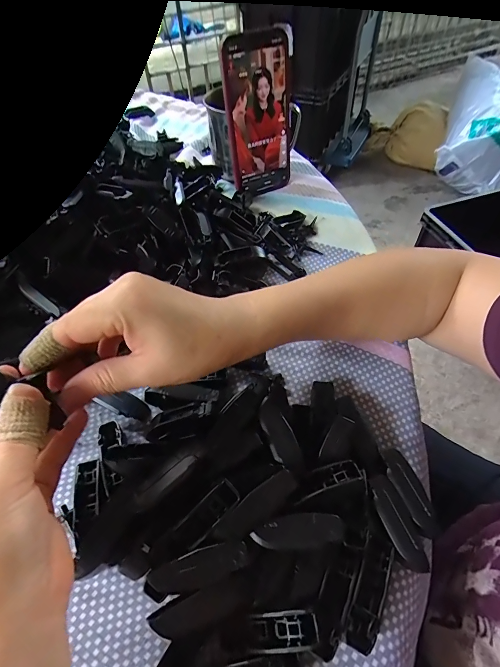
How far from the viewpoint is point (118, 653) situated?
19.0cm

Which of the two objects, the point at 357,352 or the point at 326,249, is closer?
the point at 357,352

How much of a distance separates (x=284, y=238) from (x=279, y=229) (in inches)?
0.48

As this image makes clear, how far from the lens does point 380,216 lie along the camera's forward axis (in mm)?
1787

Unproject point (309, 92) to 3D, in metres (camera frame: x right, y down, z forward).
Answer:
(0.281, -1.135, 1.611)

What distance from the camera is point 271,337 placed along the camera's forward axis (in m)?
0.22

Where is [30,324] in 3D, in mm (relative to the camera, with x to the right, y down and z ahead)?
(-191, -8, 299)

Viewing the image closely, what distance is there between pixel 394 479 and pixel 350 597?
74mm

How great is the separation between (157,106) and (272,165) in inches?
13.07

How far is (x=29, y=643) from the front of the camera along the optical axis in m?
0.13

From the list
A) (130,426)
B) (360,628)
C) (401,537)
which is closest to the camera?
(360,628)

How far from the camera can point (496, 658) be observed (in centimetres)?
21.3

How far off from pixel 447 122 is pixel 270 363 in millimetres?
2256

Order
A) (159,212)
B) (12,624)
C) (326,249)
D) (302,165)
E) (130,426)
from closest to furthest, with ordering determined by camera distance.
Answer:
(12,624) < (130,426) < (159,212) < (326,249) < (302,165)

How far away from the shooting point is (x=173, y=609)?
0.18 metres

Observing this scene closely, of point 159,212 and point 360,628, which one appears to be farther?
point 159,212

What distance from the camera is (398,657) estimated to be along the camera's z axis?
7.50 inches

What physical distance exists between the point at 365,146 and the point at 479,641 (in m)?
2.35

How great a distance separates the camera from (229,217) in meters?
0.38

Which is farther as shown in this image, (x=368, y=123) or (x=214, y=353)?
(x=368, y=123)

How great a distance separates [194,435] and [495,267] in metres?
0.27

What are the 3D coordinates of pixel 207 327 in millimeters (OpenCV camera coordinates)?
(-24, -4, 194)

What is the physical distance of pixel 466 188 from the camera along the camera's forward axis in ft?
5.82
